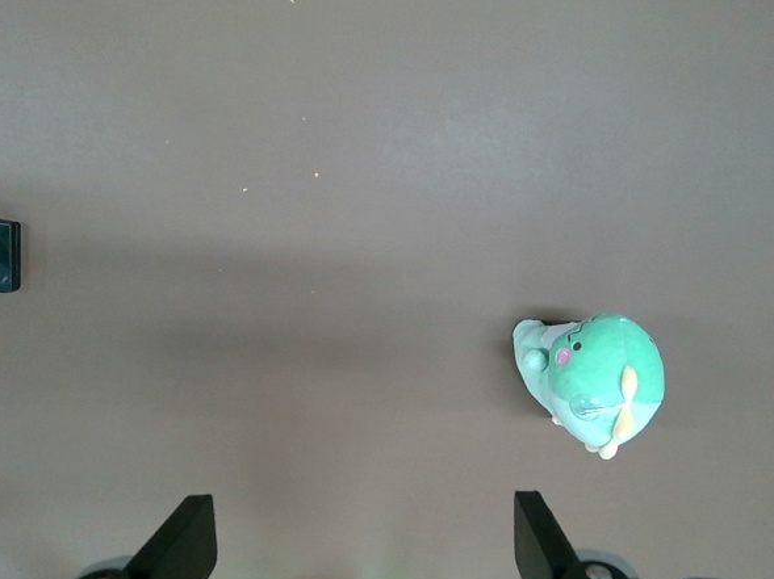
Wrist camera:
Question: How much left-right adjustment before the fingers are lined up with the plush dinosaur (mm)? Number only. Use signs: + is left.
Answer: -184

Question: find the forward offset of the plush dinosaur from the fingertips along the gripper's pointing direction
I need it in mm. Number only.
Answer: 279

